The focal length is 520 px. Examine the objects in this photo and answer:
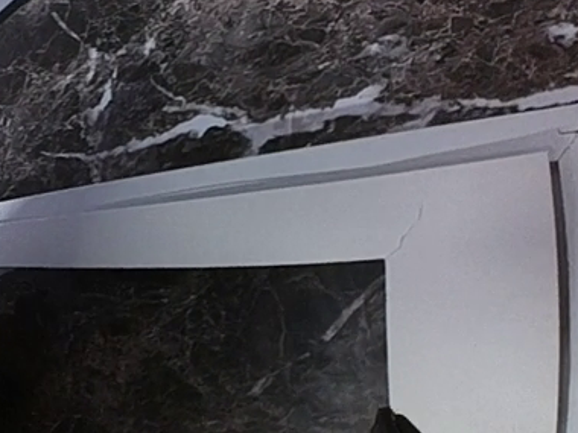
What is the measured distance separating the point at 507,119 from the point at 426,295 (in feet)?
0.20

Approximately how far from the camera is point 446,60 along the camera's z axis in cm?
16.3

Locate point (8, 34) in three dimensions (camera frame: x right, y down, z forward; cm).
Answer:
(-19.1, -12.4, 30.5)

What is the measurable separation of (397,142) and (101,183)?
5.84 inches

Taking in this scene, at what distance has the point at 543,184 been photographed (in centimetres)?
13.9

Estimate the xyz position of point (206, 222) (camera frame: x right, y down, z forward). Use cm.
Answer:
(-3.3, 0.3, 20.9)

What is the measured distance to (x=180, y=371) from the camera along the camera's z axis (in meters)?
0.21

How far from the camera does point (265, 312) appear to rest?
194mm

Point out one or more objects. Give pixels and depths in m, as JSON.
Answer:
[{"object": "wide white mat", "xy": [473, 315], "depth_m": 0.154}]

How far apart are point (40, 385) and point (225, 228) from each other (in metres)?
0.16

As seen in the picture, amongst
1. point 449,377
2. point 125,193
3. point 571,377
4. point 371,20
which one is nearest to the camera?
point 571,377

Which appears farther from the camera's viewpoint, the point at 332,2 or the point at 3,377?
the point at 3,377

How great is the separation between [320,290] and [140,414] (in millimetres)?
110

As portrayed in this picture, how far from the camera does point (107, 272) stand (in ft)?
0.78

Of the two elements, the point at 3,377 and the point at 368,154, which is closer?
the point at 368,154

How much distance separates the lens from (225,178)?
204 mm

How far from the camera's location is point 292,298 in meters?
0.19

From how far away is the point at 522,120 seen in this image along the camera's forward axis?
5.40 inches
